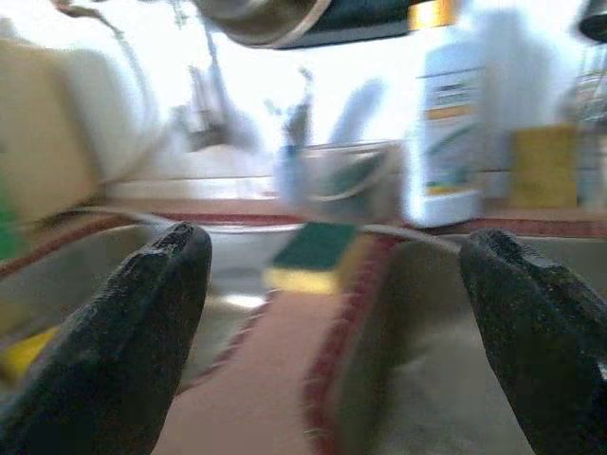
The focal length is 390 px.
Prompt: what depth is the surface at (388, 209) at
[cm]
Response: 44.0 cm

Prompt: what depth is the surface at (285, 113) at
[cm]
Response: 44.7 cm

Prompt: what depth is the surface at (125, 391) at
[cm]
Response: 6.0 cm

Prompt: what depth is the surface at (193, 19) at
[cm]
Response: 52.2 cm

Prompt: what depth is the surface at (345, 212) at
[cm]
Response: 41.9 cm

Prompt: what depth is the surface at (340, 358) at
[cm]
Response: 26.8 cm

